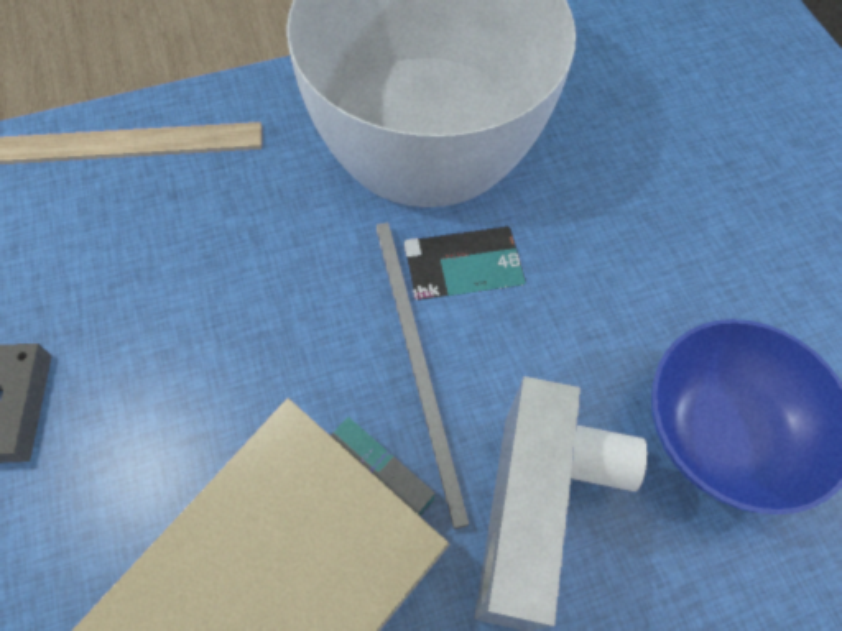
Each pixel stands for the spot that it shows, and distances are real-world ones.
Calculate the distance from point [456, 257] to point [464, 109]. 145 millimetres
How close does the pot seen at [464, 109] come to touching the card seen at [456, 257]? 25 millimetres
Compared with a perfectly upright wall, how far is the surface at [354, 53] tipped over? 19°
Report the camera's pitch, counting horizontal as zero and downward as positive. 63°
